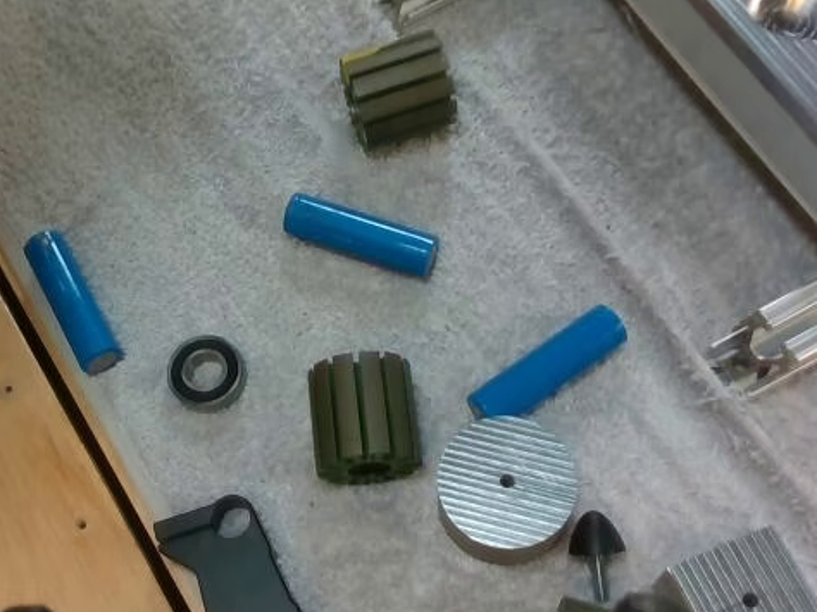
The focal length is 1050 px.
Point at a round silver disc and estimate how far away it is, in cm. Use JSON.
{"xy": [509, 483], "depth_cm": 38.1}
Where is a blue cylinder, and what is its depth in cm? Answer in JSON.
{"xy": [347, 230], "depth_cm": 43.6}
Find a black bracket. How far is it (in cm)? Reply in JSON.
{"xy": [218, 540], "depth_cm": 39.8}
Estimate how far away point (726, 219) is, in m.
0.43
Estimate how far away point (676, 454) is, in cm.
40.0
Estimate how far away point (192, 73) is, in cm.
49.3
